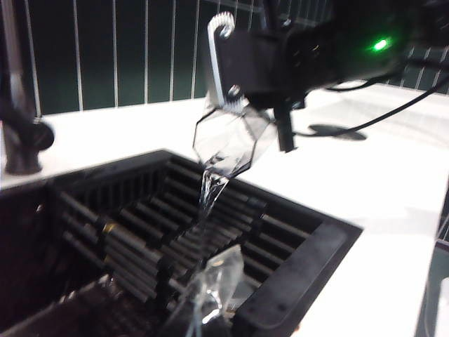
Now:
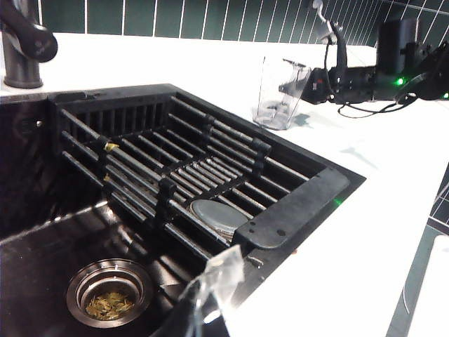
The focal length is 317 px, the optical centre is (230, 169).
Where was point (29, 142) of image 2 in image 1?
[30, 228]
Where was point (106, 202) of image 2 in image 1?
[109, 275]
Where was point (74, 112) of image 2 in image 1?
[72, 194]
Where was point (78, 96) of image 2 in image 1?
[76, 177]
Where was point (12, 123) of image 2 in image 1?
[13, 213]
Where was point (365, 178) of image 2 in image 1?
[361, 230]
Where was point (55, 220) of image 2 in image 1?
[60, 302]
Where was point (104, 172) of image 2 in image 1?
[104, 251]
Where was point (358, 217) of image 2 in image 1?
[359, 275]
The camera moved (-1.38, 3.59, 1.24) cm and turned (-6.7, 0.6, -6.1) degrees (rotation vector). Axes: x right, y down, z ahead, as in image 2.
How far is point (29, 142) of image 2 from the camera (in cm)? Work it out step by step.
Same point in image 1: (30, 228)
Lens distortion: small
With the camera's turn undone = (30, 228) rotated by (6.7, -0.6, 6.1) degrees = (24, 169)
Shift in y = 169 - 142 = 27 px
Pixels from centre = 169 - 169 = 0 px
Depth = (focal length * move down - pixels from centre * move ahead) / shift = (317 * 3.59 - 0 * 1.24) / 27 = (1138.03 - 0) / 27 = 1138.03 / 27 = 42.1 cm
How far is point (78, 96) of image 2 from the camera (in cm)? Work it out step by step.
Same point in image 1: (76, 177)
Lens distortion: small
With the camera's turn undone = (76, 177) rotated by (6.7, -0.6, 6.1) degrees = (73, 123)
Shift in y = 123 - 96 = 27 px
Pixels from centre = 123 - 169 = -46 px
Depth = (focal length * move down - pixels from centre * move ahead) / shift = (317 * 3.59 - (-46) * 1.24) / 27 = (1138.03 - (-57.04)) / 27 = 1195.07 / 27 = 44.3 cm
